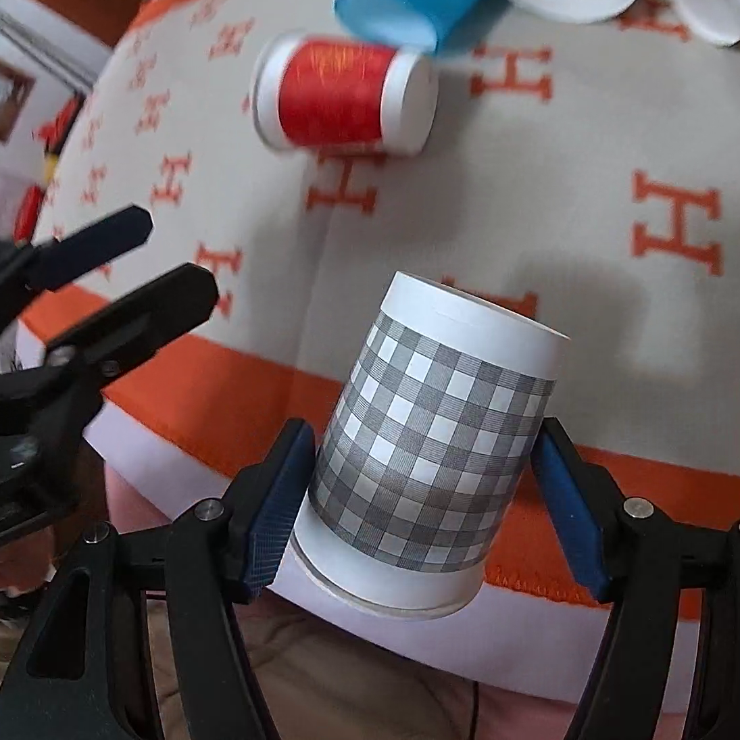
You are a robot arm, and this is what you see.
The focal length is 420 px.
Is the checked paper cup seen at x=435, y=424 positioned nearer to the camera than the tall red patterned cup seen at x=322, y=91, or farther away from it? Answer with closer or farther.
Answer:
Closer.
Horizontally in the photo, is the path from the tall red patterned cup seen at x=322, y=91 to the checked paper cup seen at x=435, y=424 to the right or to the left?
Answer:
Right.
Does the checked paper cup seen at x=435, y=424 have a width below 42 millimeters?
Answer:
No.
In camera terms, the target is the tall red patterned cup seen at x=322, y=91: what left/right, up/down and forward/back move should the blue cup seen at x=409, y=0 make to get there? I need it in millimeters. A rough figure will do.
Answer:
38 millimeters left, 59 millimeters down, 1 millimeter back.
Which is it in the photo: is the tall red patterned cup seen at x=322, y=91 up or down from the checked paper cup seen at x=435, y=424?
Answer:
Up.
